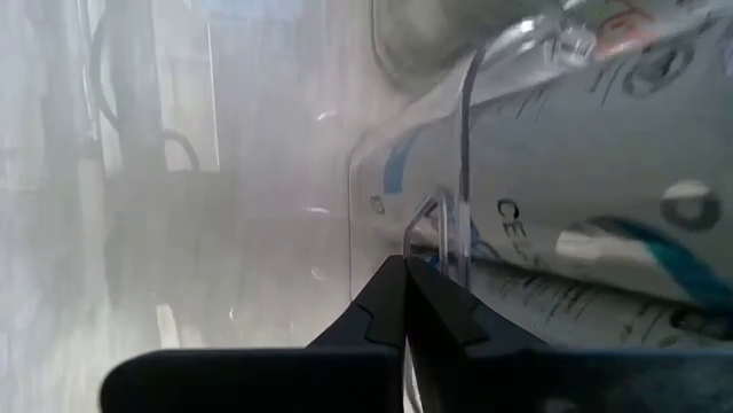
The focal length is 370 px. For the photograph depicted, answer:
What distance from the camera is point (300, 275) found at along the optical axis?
0.18 meters

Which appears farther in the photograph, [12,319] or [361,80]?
[361,80]

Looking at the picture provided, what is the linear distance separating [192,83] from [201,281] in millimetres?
87

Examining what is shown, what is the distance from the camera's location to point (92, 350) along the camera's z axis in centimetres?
14.8

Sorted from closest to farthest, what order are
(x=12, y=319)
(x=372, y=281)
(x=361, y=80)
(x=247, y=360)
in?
(x=247, y=360), (x=372, y=281), (x=12, y=319), (x=361, y=80)

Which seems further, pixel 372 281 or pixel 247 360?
pixel 372 281

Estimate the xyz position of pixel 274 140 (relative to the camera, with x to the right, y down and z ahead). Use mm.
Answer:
(-47, -31, 176)

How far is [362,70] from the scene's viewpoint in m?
0.19

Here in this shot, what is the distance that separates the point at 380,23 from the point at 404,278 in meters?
0.16

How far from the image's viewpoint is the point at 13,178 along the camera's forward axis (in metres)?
0.14

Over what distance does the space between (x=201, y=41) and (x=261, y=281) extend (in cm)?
11.1

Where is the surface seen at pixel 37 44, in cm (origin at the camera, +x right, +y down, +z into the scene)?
(-12.7, -6.1, 13.8)

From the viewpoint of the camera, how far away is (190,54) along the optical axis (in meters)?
0.16

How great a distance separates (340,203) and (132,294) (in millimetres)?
99

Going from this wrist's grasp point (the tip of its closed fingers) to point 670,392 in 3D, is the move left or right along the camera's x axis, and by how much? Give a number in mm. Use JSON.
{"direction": "right", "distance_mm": 18}

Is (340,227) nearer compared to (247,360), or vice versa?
(247,360)

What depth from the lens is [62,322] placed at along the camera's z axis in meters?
0.14

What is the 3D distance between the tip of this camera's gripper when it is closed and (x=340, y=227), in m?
0.09

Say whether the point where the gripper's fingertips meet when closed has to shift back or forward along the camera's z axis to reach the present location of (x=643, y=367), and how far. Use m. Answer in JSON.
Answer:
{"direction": "back", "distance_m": 0.075}

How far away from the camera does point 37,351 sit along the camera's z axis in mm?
141

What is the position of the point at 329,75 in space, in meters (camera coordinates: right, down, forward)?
(-0.022, -0.066, 0.186)

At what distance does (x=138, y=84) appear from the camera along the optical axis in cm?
15.2

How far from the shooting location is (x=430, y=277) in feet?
0.29

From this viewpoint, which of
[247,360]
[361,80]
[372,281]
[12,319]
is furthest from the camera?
[361,80]

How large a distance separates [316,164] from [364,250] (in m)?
0.05

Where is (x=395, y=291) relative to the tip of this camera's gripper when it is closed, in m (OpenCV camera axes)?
(-0.006, 0.000, -0.030)

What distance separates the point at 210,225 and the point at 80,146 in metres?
0.06
